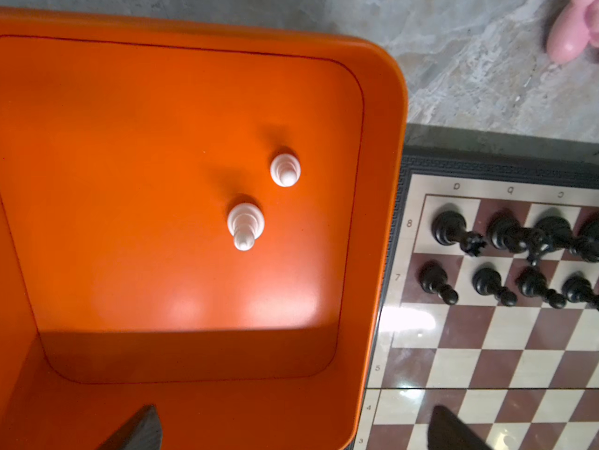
From the lens, the spot at (493, 245) is about 176 millimeters away.
Of the board at pixel (531, 355) and the spot at (469, 185), the more remote from the camera is the board at pixel (531, 355).
Measured point to point, the board at pixel (531, 355) and the spot at (469, 185) are 129 millimeters apart.
Seen from the camera, the spot at (217, 385) lies at a depth of 203 millimeters.
The estimated depth of the spot at (187, 409) from the camera is 183 millimeters.
Ranking the spot at (173, 384) and the spot at (11, 145) by depth, the farther comes out as the spot at (173, 384).
The 3D distance between the spot at (217, 385) and the spot at (337, 403) comes to 79 millimeters.
